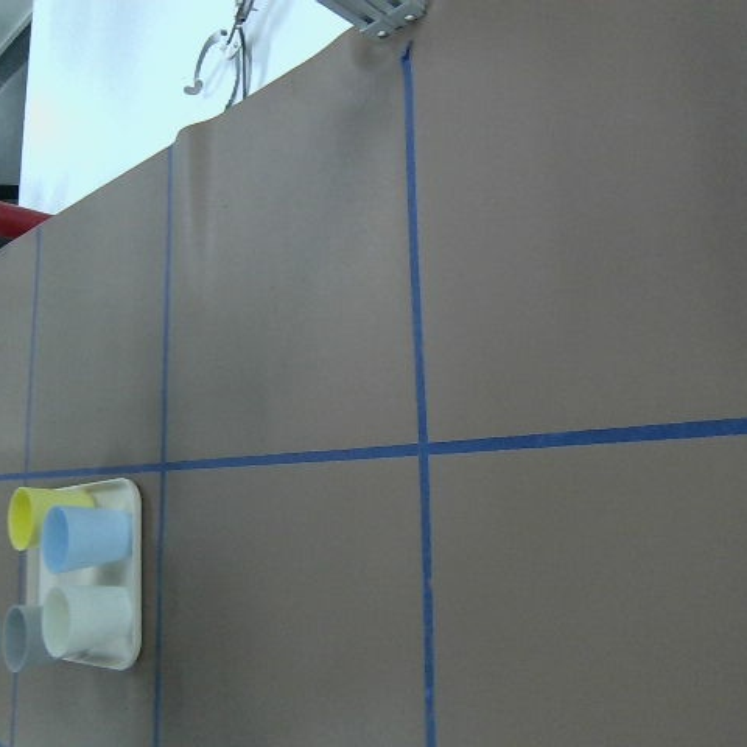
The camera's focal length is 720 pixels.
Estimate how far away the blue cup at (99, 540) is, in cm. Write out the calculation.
Physical size: about 9.9 cm
Opposite edges: (42, 540), (131, 540)
Apparent size = 131 - 42 = 89 px
Distance from the camera = focal length * physical size / apparent size = 720 * 9.9 / 89 = 80.1 cm
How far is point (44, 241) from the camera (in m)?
1.136
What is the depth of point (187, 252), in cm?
84.5
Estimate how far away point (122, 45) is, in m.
1.247
